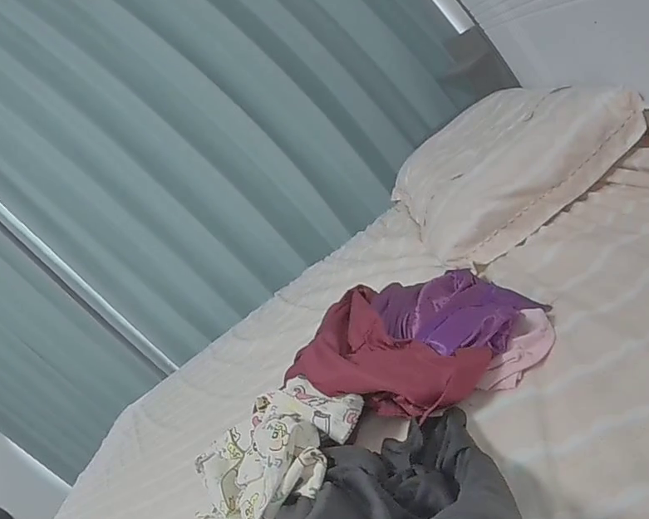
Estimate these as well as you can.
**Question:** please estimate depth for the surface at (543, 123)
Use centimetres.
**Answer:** Around 70.7 cm.

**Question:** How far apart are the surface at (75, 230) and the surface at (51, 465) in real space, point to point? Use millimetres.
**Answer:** Around 1866 mm.

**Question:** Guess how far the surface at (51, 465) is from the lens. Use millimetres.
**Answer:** Around 2380 mm.

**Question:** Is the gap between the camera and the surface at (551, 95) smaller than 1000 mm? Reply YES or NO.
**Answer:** YES.

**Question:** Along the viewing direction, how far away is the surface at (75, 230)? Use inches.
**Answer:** Around 68.9 in.

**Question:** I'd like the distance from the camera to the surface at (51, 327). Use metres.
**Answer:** Around 1.951 m.

